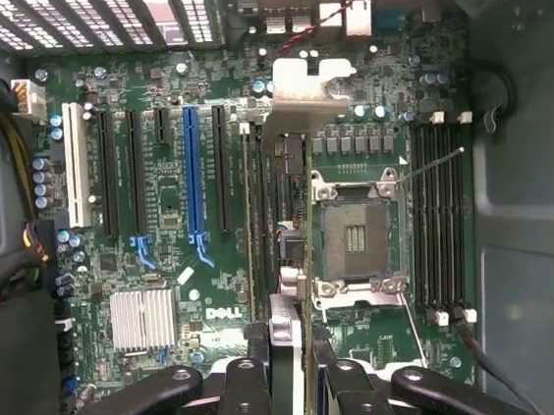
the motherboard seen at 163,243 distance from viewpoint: 279 mm.
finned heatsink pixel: 142,319
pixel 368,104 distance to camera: 288 mm.
